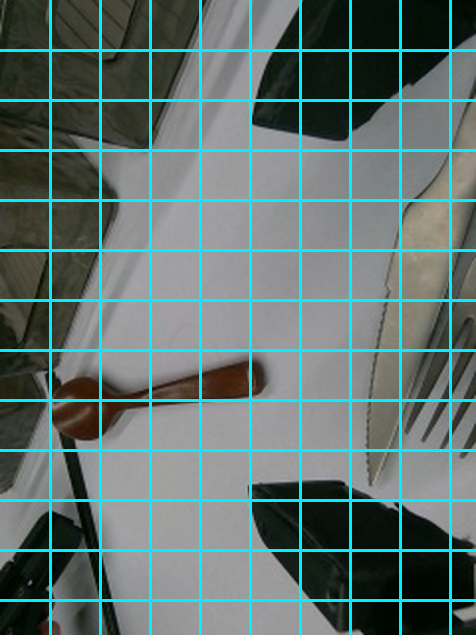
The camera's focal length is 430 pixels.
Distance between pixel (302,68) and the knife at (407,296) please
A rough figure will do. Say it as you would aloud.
nine centimetres
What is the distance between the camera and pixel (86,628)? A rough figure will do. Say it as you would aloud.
thirty-three centimetres
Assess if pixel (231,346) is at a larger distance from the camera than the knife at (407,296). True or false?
true
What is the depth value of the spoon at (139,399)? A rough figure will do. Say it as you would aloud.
twenty-three centimetres
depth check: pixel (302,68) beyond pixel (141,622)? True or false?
false
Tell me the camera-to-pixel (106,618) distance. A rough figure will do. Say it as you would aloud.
thirty centimetres
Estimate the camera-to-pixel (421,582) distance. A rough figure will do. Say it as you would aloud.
six centimetres
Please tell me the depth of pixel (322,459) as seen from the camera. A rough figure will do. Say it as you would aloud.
seventeen centimetres
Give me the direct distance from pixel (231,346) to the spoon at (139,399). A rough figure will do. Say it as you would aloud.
seven centimetres
